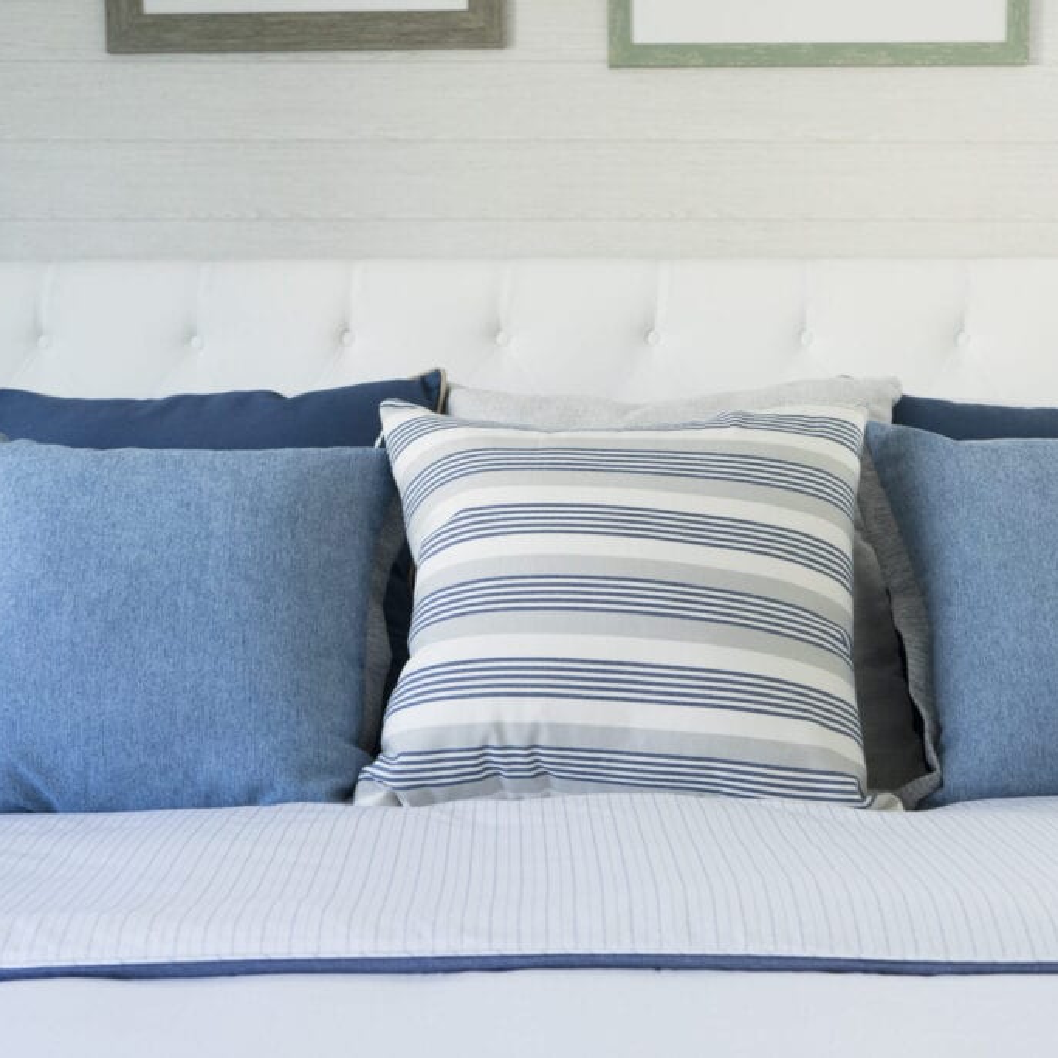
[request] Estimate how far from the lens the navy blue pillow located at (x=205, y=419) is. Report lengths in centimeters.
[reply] 258.3 centimeters
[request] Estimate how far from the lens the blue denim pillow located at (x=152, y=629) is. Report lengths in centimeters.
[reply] 222.8 centimeters
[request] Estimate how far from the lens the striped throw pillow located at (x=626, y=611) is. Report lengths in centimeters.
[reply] 222.5 centimeters
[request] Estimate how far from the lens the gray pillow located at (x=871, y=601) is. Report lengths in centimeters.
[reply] 248.0 centimeters
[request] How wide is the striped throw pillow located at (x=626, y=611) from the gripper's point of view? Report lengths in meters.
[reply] 0.435 meters
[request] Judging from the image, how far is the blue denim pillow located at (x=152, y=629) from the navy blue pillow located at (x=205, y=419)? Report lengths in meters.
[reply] 0.419 meters
